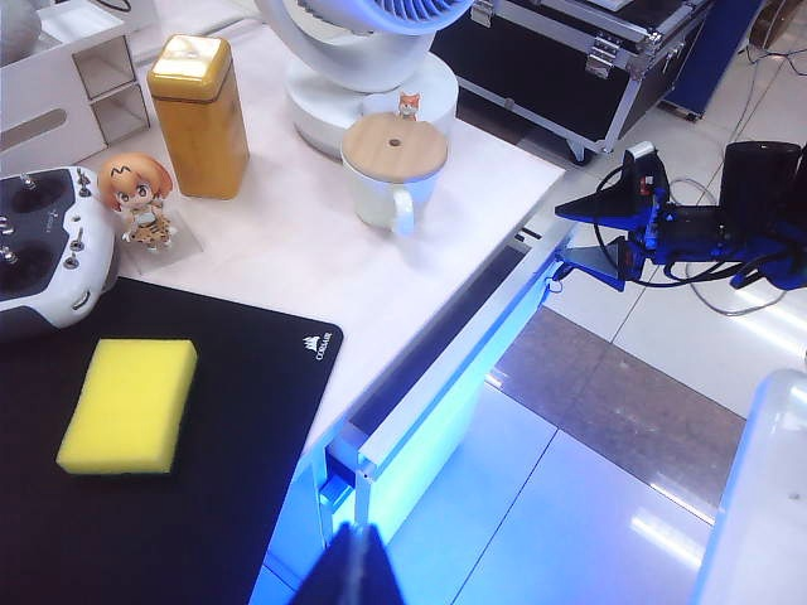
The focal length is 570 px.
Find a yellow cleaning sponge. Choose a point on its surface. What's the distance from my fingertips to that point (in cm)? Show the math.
Where the fingertips would meet: pixel (358, 533), depth ≈ 9.5 cm
Yellow cleaning sponge: pixel (124, 425), depth ≈ 40.1 cm
Ahead = object depth - fingertip depth = 40.1 - 9.5 = 30.6 cm
Right of the fingertips ≈ -19.3 cm
Down from the fingertips ≈ 4.7 cm
Distance = sqrt(ahead^2 + right^2 + down^2) = sqrt(30.6^2 + (-19.3)^2 + 4.7^2) = 36.5 cm
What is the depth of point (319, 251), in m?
0.569
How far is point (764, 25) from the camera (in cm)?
243.1
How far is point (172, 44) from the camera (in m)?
0.532
